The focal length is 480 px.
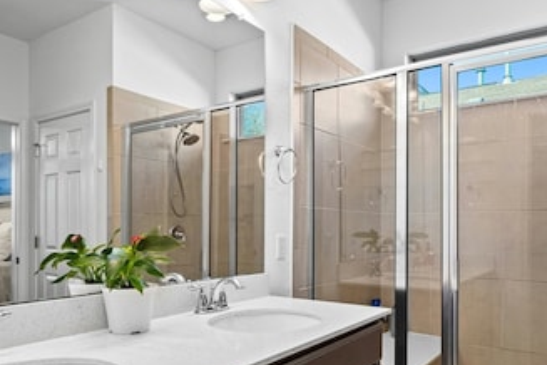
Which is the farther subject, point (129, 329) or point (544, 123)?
point (544, 123)

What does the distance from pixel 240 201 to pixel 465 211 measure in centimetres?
98

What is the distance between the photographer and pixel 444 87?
213 cm

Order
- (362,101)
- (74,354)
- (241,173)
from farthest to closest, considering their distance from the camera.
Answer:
1. (362,101)
2. (241,173)
3. (74,354)

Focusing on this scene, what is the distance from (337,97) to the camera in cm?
243

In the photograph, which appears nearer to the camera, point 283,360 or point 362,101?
point 283,360

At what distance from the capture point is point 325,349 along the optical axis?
1.35 metres

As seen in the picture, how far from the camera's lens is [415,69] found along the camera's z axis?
7.20 ft

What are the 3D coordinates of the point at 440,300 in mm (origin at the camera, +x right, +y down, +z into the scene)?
(715, 512, 2049)

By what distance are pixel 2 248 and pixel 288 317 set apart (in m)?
1.00

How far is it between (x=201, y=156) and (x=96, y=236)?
1.92ft

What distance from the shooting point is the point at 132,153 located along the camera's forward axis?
1546mm

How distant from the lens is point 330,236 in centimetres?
239

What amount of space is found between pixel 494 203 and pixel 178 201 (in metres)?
1.40

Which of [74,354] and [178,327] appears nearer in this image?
[74,354]

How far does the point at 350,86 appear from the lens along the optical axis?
2426 mm

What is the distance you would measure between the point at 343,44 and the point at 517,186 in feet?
3.85

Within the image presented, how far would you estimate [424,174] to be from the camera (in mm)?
2181

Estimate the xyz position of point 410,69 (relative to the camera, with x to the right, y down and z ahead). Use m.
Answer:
(0.59, -0.48, 2.19)

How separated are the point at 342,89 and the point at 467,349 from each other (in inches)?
53.4

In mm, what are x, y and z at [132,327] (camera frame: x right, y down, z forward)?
(-392, 404, 1285)

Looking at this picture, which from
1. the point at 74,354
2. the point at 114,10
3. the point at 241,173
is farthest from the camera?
the point at 241,173

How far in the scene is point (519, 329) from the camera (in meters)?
2.24
